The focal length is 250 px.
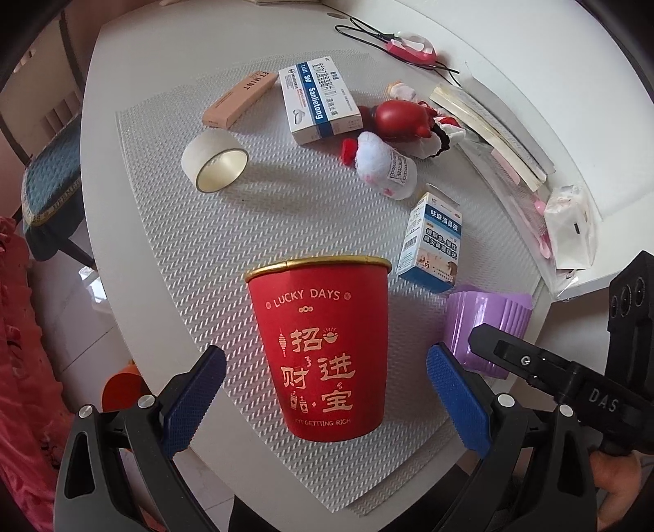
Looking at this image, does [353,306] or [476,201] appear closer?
[353,306]

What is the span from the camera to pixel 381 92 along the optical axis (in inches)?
9.29

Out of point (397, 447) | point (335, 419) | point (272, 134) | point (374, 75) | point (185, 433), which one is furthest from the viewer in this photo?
point (374, 75)

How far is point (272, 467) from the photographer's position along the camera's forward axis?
0.13 metres

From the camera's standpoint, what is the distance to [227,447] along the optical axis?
12.3 centimetres

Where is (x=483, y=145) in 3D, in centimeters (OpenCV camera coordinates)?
(21.6, -18.4, 25.3)

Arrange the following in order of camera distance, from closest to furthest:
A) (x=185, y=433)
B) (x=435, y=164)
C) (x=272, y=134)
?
1. (x=185, y=433)
2. (x=272, y=134)
3. (x=435, y=164)

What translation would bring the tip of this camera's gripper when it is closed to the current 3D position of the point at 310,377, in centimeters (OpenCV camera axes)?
(-0.5, 0.3, -3.5)

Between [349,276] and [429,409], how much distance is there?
13.3cm

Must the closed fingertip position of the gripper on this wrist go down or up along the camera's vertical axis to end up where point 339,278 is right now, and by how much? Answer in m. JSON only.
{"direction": "up", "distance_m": 0.036}

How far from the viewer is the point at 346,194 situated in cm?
18.2

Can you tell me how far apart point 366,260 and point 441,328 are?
114mm

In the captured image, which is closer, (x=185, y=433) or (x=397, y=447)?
(x=185, y=433)

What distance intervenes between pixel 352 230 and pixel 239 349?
11.0 cm

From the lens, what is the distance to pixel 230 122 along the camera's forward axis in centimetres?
16.8

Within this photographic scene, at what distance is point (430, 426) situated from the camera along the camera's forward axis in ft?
0.51

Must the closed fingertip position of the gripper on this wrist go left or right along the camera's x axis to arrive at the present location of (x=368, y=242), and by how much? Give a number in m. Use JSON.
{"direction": "right", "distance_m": 0.032}

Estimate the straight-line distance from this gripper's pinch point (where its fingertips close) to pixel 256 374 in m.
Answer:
0.04

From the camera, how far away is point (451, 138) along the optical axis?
0.19 meters

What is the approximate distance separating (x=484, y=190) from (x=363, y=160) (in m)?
0.17

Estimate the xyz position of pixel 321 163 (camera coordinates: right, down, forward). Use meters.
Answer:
(-0.002, -0.093, 0.183)

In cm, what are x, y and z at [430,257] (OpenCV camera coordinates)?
(7.0, -1.6, 15.6)

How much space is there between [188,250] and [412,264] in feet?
0.47

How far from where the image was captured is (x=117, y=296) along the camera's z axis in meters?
0.13

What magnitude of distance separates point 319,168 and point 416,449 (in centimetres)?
22.6

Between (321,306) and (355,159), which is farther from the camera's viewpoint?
(355,159)

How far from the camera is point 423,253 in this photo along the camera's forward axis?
0.508 feet
